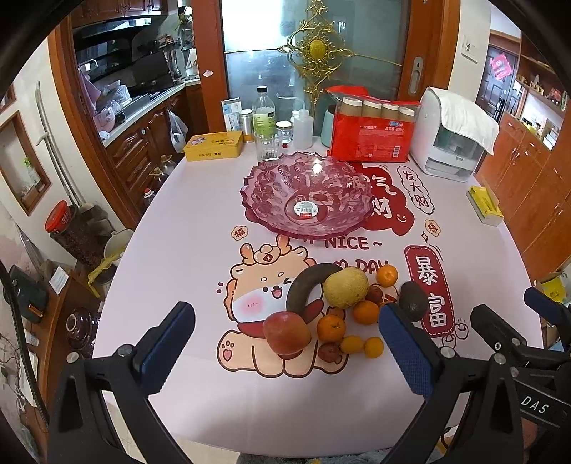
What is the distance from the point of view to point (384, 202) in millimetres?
515

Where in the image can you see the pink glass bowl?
(271, 178)

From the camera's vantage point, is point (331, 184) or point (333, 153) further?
point (333, 153)

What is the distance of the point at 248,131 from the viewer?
0.66 meters

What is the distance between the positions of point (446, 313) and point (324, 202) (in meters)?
0.37

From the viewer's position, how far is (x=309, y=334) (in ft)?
0.97

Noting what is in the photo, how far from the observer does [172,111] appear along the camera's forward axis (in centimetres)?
152.0

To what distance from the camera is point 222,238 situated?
0.45 meters

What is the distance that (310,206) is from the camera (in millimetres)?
494

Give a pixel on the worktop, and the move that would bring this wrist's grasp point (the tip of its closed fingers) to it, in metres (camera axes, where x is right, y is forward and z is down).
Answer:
[186,200], offset (-0.253, 0.391, -0.142)

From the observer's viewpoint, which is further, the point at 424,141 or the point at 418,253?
the point at 424,141

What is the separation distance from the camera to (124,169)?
1.10m

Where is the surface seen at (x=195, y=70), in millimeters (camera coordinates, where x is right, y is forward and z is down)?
(-945, 1661, -1832)

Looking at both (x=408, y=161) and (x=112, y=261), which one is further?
(x=112, y=261)

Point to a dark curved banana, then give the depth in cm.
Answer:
(303,287), 35.5 cm

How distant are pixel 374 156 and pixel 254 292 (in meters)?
0.54

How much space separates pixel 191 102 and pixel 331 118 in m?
1.88

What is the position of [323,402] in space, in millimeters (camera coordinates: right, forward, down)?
(59, 261, 240)

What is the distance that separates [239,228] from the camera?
1.514ft

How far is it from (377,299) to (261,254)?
0.23 m
